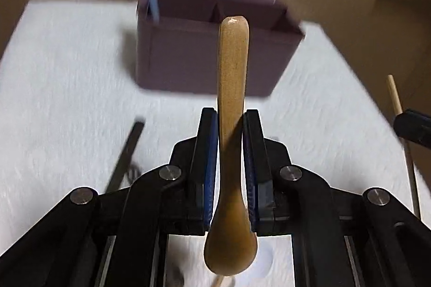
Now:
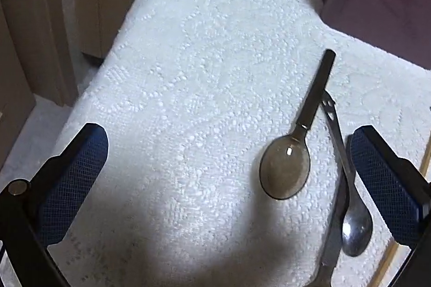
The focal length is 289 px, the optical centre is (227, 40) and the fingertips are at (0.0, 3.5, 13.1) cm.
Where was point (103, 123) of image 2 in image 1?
out of view
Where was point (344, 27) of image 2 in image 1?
[160, 86]
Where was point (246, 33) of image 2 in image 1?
[64, 123]
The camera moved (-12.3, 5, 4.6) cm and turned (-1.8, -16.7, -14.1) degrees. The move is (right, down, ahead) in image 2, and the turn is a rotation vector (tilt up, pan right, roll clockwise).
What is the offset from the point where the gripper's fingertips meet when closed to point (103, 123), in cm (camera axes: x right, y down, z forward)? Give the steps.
Match in image 1: out of view, so can't triangulate
Estimated depth ~ 16.0 cm
Right of the camera ~ -7.6 cm
Down from the camera ~ 5.1 cm
Offset = (right, down, depth) - fingertips = (-7.6, 5.1, 16.0) - (0.0, 3.5, 13.1) = (-7.6, 1.6, 2.9) cm
Would the fingertips close on that exact spot? no
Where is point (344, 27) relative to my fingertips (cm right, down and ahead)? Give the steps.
Match in image 1: (160, 86)
Lens distortion: too large to triangulate
Estimated depth ~ 29.8 cm
Right of the camera ~ 12.8 cm
Down from the camera ~ -1.4 cm
Offset = (right, down, depth) - fingertips = (12.8, -1.4, 29.8) - (0.0, 3.5, 13.1) = (12.8, -4.9, 16.7) cm
Would the fingertips close on that exact spot? no
